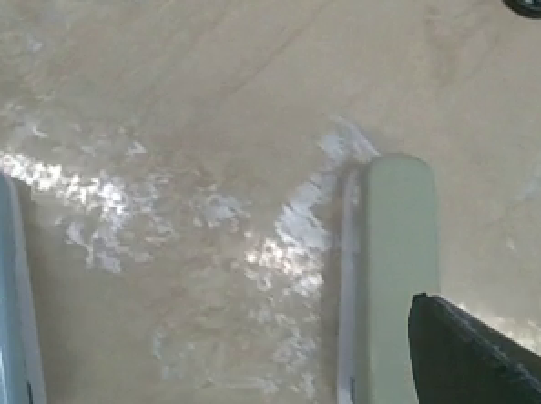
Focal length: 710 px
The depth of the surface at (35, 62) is 292 mm.
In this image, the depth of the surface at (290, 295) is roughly 295 mm.
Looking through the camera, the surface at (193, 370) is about 288 mm away.
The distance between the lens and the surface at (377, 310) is 252 mm.
